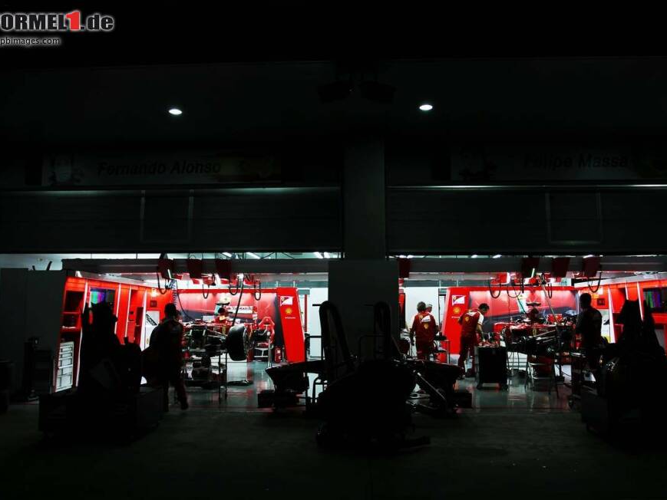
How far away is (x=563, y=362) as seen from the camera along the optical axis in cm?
987

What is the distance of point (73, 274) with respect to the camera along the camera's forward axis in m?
9.07

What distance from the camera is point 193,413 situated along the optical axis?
713cm

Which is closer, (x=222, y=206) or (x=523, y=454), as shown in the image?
(x=523, y=454)

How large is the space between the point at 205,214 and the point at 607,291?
32.1ft

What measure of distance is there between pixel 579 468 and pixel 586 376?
5825mm

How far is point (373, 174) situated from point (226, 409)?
4450 millimetres

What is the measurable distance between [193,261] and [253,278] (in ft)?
7.69

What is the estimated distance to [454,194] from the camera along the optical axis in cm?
814

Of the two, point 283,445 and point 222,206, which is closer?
point 283,445

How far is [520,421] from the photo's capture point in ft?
21.3

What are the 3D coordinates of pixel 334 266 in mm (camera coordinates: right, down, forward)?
(14, 259, 7446)

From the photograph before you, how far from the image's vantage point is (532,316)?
1067 cm

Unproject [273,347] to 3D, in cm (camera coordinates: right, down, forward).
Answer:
(-184, 299, 1458)

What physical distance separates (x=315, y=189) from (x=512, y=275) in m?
5.52

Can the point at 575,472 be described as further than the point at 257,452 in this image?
No

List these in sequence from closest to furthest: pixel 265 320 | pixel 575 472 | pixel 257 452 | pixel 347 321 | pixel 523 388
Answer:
pixel 575 472
pixel 257 452
pixel 347 321
pixel 523 388
pixel 265 320

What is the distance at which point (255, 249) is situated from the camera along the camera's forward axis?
27.3 ft

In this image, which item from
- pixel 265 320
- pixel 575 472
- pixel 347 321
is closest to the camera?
pixel 575 472

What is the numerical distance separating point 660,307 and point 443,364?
5659 millimetres

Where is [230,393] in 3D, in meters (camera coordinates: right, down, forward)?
(-1.96, 2.74, 9.04)

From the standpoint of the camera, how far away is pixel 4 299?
28.0ft

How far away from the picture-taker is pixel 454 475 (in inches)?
172
